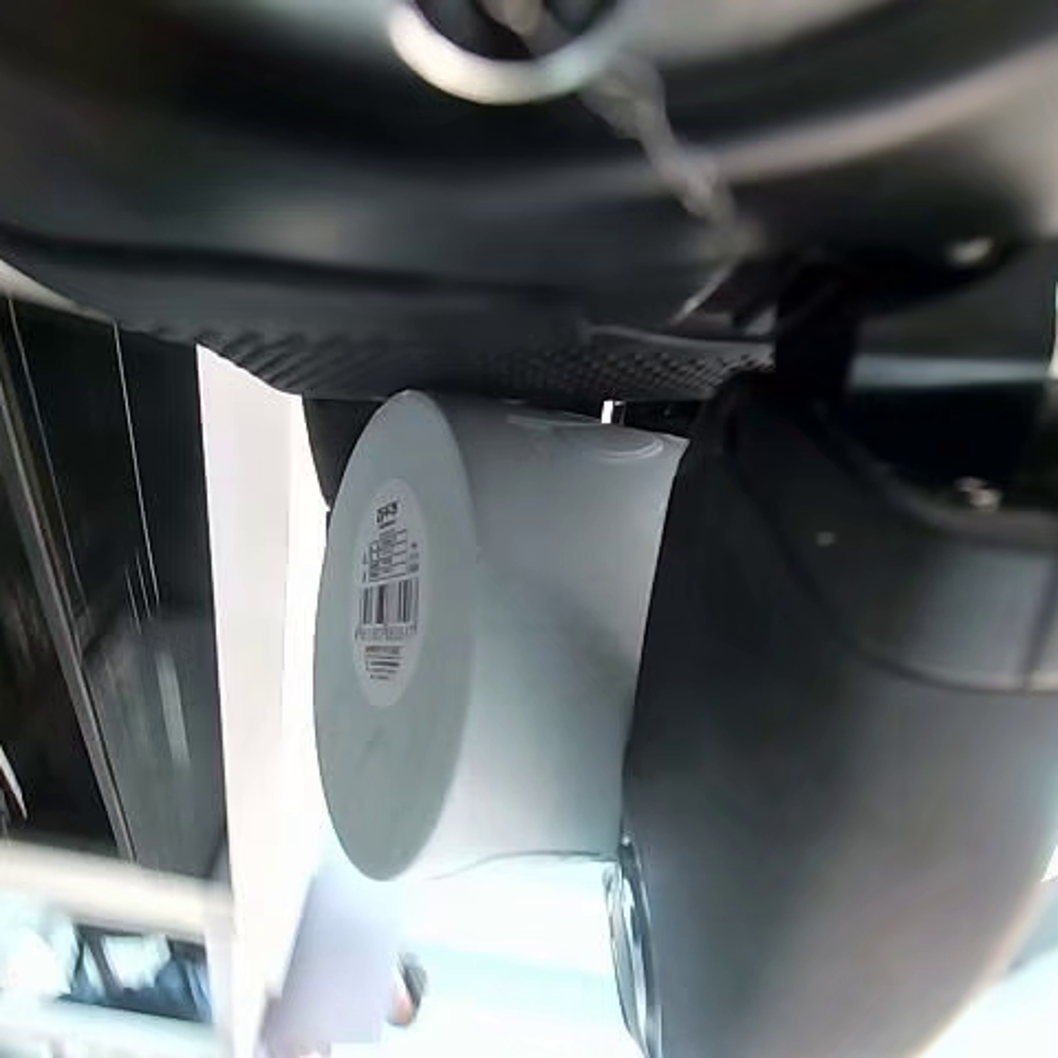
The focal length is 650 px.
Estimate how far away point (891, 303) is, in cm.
4.9
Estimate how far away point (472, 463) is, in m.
0.074
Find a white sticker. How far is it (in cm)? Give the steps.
Location: (391, 549)
Edges: (384, 706), (399, 480)
Size in the image = sqrt((399 - 384)^2 + (706 - 480)^2) = 226 px
Real size: about 2.9 cm
Distance = focal length * real size / size in the image = 650 * 2.9 / 226 = 8.3 cm
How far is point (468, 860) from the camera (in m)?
0.071
